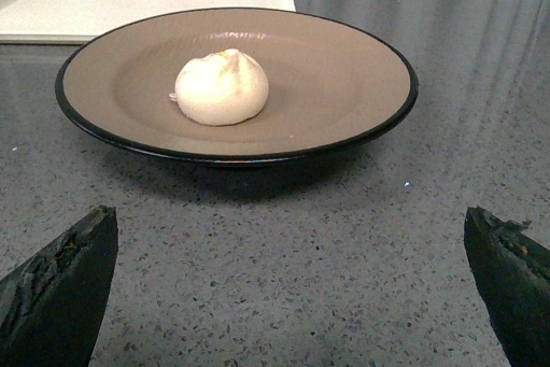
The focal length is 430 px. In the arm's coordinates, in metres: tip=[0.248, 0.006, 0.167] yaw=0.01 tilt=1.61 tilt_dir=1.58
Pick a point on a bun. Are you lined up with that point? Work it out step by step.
Bun: pixel (222, 86)
Spot straight below the gripper: below the picture
Offset right in the picture ≈ -0.022 m
Offset up in the picture ≈ 0.150 m
Picture right, in the arm's axes = (cos(yaw), sin(yaw)) = (cos(0.01), sin(0.01)) = (1.000, 0.010)
Picture up, in the arm's axes = (-sin(yaw), cos(yaw)) = (-0.010, 1.000)
Move = offset right × picture right + offset up × picture up = -0.022 × (1.000, 0.010) + 0.150 × (-0.010, 1.000) = (-0.024, 0.150) m
Target = tip + move = (0.248, 0.006) + (-0.024, 0.150) = (0.224, 0.156) m
Distance to move = √((-0.024)² + 0.150²) = 0.152 m
Lined up (within 0.02 m)? 0.152 ≥ 0.02, so no
